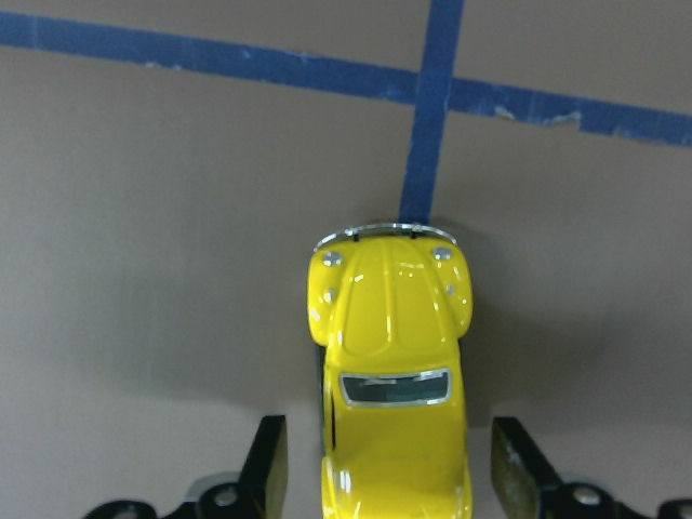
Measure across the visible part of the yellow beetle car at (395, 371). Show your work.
Actual span ≈ 3.7 cm
Edges: (321, 371), (461, 371)
Apparent span = 461 − 321 = 140 px
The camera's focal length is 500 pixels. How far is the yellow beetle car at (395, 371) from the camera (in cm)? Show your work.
Distance from the camera = focal length × actual span ÷ apparent span = 500 × 3.7 ÷ 140 = 13.2 cm
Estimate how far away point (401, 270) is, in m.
0.137
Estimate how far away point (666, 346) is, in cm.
17.0
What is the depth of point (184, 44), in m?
0.151
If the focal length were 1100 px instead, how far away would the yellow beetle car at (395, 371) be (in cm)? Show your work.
Distance from the camera = focal length × actual span ÷ apparent span = 1100 × 3.7 ÷ 140 = 29.1 cm
